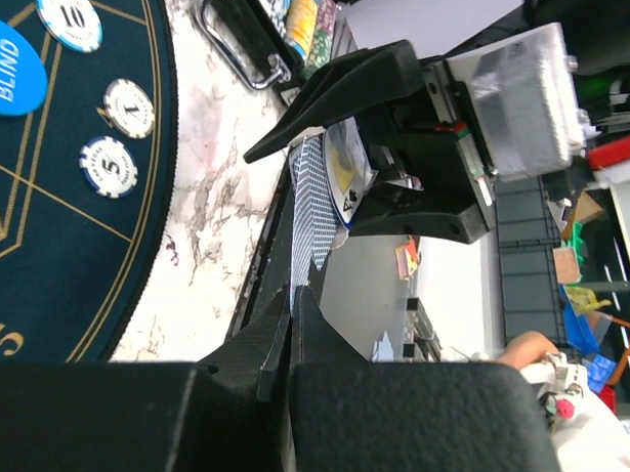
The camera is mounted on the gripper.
### i need the depth for pixel (77, 335)
Tell me briefly.
The camera is 23.2 cm from pixel (77, 335).

### Assess if pixel (161, 28) is at a larger distance from the camera than pixel (15, 75). Return a boolean.
true

### Distance of pixel (304, 17) from the lens? Tell me briefly.
Its depth is about 47.5 cm.

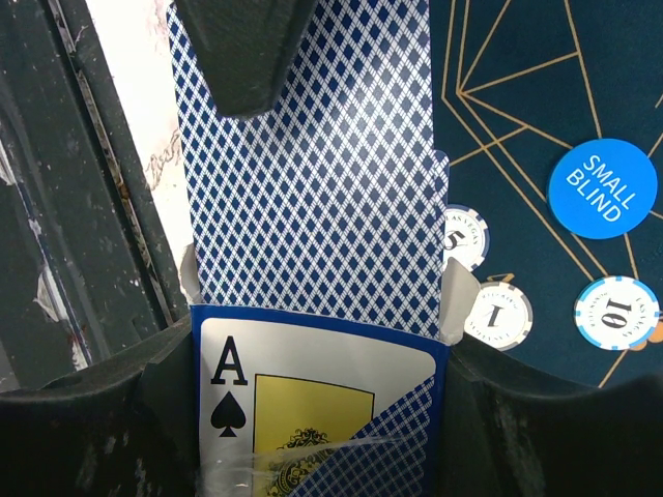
### i need the depth for pixel (247, 180)
Tell me briefly.
The camera is 9.6 cm from pixel (247, 180).

### Assess if pixel (20, 232) is at a larger distance from the camera than pixel (576, 348). Return a boolean.
true

### Distance of pixel (443, 63) from the lens? Tell me briefly.
Its depth is about 21.2 cm.

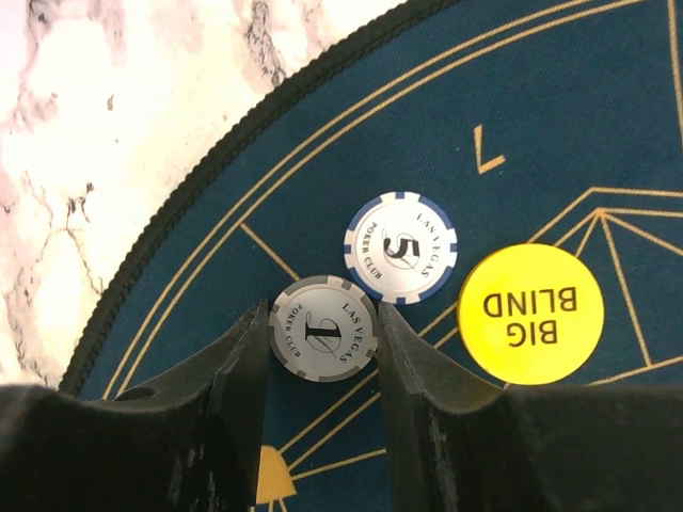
### i need the depth for pixel (346, 405)
Tell me briefly.
The camera is 15.6 cm from pixel (346, 405).

### Assess if pixel (503, 273) is at a larger distance from the camera than pixel (212, 456). Return a boolean.
true

### Distance of pixel (172, 490) from the lens? Tell me briefly.
Its depth is about 6.0 cm.

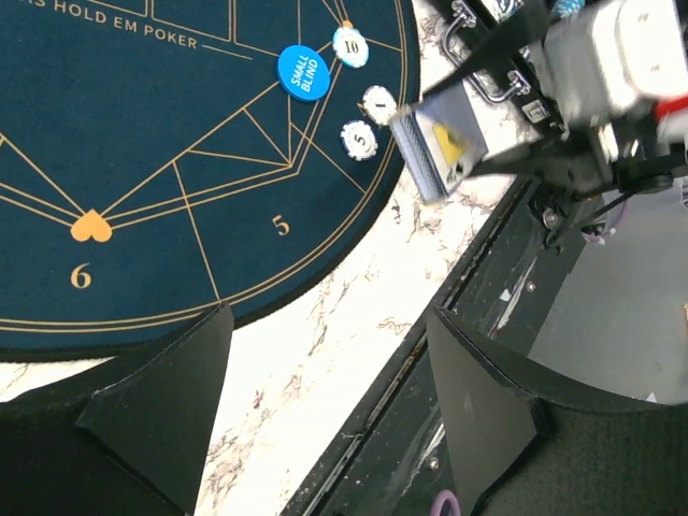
### i need the depth for pixel (414, 343)
Tell me briefly.
The camera is 42.4 cm from pixel (414, 343).

### Assess if pixel (430, 466) is at a larger distance from the camera than pixel (84, 373). Return a boolean.
true

### Distance of pixel (497, 325) from the lens? Tell me briefly.
Its depth is about 47.8 cm.

